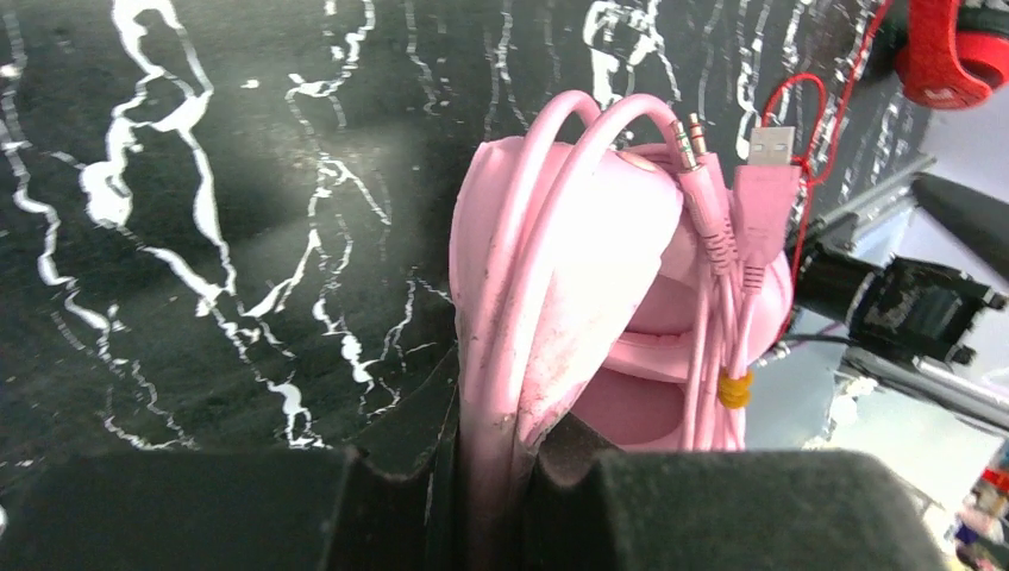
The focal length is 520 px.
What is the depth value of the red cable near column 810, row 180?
about 44.8 centimetres
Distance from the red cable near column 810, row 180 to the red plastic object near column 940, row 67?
about 12.1 centimetres
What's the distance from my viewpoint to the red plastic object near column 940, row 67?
about 40.7 centimetres
